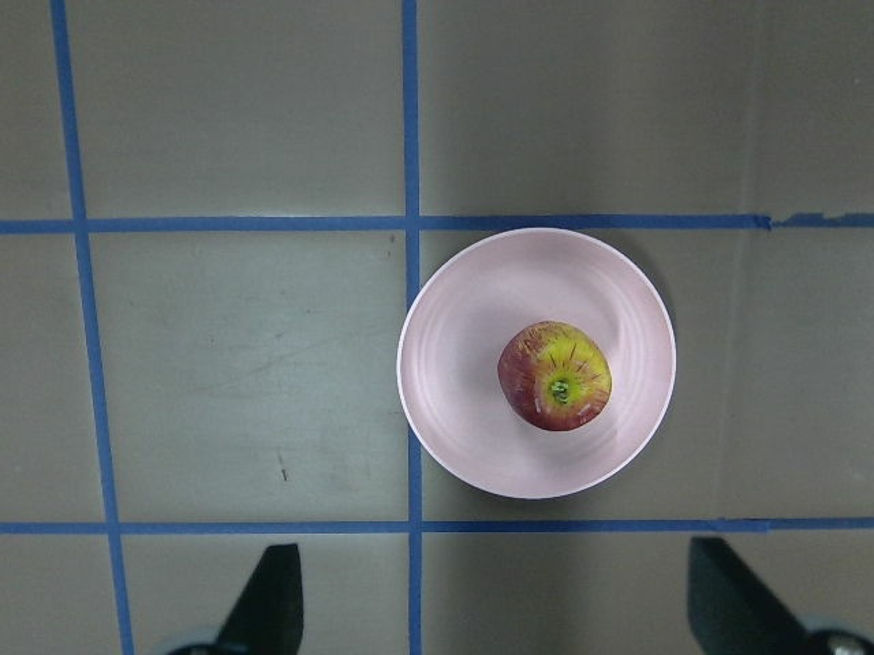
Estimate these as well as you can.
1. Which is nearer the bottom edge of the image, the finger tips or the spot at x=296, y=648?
the spot at x=296, y=648
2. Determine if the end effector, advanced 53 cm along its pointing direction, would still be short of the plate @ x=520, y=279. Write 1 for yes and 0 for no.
0
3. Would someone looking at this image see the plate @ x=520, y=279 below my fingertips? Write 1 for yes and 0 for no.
0
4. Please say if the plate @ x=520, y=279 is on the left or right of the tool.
right
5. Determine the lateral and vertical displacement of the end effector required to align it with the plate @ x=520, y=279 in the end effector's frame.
right: 0.046 m, then up: 0.062 m
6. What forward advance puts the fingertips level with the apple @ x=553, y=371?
0.245 m
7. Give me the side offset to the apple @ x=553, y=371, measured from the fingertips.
right: 0.060 m
